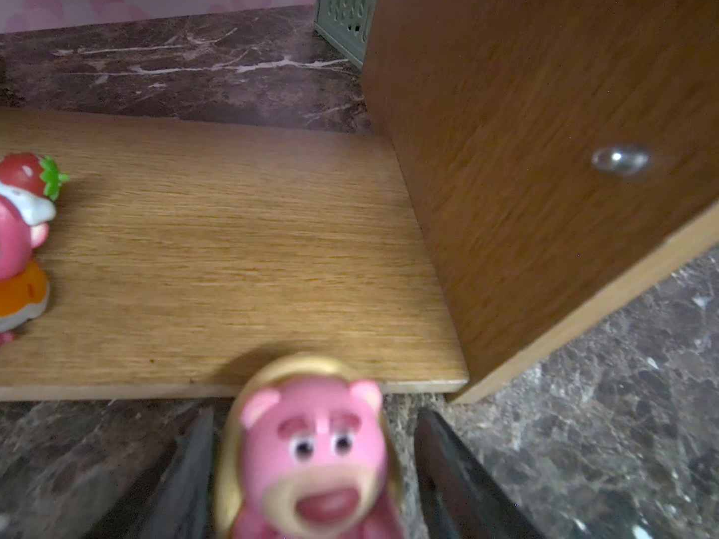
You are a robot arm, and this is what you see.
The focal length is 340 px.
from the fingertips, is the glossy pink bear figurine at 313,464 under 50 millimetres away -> yep
